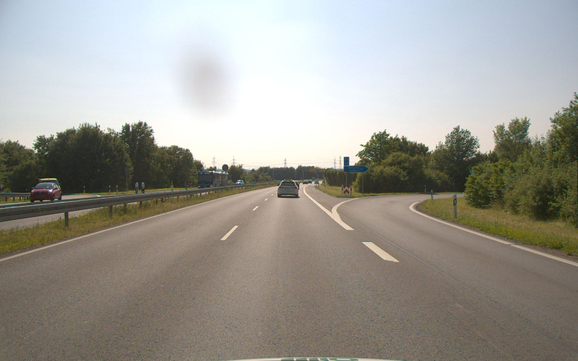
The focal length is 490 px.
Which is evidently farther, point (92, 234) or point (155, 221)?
point (155, 221)

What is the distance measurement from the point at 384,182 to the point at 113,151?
4272 centimetres

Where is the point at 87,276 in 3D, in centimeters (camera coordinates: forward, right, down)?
(772, -328, 149)

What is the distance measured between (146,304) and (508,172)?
30977 millimetres

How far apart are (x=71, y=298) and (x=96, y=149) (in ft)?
244

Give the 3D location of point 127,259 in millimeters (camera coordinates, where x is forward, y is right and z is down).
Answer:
(9240, -3166, 1488)

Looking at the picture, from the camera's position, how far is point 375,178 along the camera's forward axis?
208ft

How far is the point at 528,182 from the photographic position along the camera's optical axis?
26060mm

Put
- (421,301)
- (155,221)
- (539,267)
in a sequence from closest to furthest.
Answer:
(421,301) → (539,267) → (155,221)

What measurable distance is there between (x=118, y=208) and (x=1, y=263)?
12772 mm

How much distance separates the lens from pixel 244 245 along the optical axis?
37.5ft

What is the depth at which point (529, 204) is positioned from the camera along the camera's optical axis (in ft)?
81.9

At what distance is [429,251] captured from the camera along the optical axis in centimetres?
1074

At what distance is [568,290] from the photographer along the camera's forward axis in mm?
7073

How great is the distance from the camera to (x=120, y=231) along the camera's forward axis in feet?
46.2

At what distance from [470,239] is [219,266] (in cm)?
784

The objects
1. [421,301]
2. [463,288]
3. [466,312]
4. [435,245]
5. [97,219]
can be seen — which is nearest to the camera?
[466,312]

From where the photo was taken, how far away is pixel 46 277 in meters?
7.51

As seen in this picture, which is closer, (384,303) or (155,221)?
(384,303)

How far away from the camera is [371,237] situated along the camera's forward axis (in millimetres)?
13312

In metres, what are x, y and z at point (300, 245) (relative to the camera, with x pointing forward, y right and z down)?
(11.47, 0.16, 1.53)

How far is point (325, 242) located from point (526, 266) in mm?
4589

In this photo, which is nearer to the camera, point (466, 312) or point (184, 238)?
point (466, 312)
